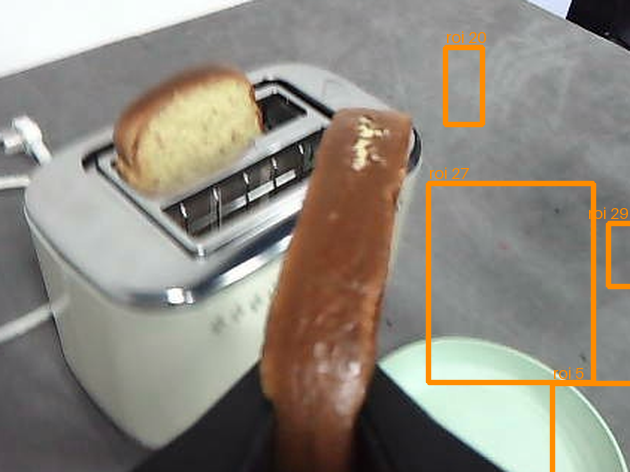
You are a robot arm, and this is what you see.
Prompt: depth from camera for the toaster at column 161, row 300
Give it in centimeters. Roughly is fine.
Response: That's 35 cm.

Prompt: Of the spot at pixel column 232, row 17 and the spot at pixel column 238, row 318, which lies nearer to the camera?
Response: The spot at pixel column 238, row 318, it seems.

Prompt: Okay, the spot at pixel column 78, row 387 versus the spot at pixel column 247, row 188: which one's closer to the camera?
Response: The spot at pixel column 247, row 188 is closer.

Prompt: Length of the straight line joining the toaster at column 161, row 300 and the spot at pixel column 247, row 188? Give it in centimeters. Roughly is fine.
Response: Straight line: 11 cm.

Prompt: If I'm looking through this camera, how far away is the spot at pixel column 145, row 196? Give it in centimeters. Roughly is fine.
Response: That's 40 cm.

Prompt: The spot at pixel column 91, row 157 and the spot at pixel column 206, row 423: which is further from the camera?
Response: The spot at pixel column 91, row 157 is the farther one.

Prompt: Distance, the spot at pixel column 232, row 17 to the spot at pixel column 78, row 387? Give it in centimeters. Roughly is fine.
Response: Somewhere around 60 cm.

